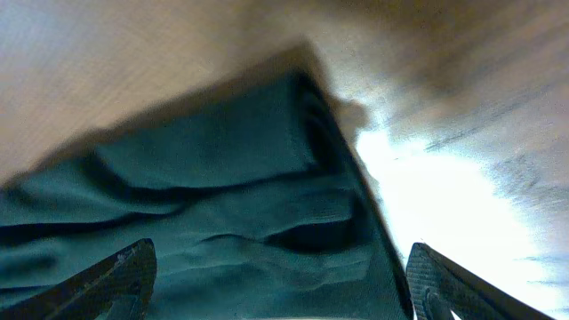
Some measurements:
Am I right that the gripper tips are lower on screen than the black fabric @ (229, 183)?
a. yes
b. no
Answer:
a.
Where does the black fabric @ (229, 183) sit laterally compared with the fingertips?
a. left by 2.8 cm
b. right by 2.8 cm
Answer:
a.
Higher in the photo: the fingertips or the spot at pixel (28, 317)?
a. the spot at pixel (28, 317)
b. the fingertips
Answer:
b.
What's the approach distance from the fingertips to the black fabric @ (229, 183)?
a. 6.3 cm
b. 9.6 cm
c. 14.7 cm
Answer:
a.
